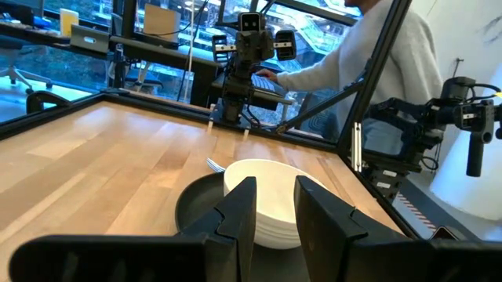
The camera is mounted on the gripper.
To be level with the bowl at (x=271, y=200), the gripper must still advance 220 millimeters.
